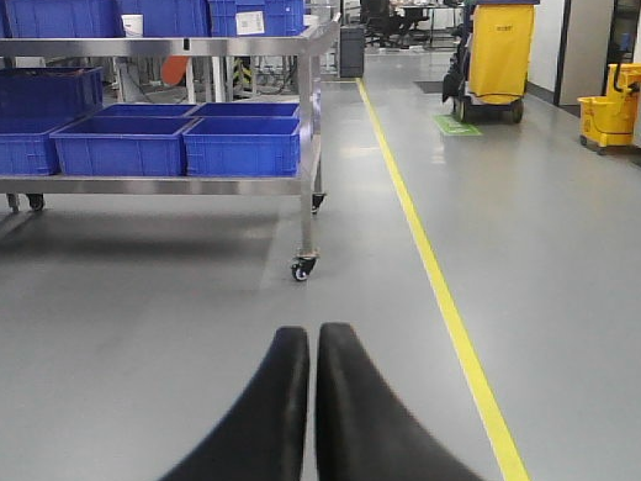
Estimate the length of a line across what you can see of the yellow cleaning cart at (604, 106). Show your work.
Real size ≈ 38.9 cm
Edge pixels: (579, 102), (636, 111)
Size in pixels = √((636 - 579)² + (111 - 102)²) = 58 px
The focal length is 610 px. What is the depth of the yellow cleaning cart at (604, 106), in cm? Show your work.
Depth = focal length × real size / size in pixels = 610 × 38.9 / 58 = 409.1 cm
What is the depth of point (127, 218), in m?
2.848
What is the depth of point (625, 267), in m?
2.388
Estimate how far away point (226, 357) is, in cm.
180.6
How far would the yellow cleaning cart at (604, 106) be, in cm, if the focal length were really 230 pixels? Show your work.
Depth = focal length × real size / size in pixels = 230 × 38.9 / 58 = 154.3 cm
